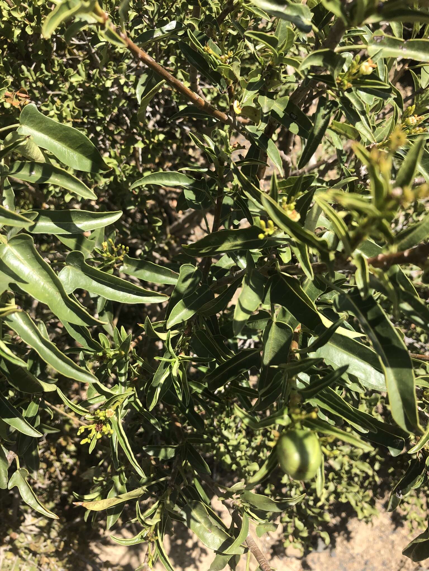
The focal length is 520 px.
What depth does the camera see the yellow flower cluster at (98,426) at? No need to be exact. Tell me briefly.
Around 0.30 metres.

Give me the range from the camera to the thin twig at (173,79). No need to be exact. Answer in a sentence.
I'd say 0.27 metres.

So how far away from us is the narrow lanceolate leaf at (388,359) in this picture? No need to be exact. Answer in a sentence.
I'd say 0.21 metres.

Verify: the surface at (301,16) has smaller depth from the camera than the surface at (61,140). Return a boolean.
True

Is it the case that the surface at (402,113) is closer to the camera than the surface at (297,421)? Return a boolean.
False

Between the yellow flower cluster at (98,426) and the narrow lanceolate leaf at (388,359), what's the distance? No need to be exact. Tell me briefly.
Best guess: 0.17 metres.

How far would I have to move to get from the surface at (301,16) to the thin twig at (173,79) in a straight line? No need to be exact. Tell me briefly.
Looks like 0.07 metres.

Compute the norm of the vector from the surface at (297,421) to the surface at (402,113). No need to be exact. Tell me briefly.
Best guess: 0.21 metres.

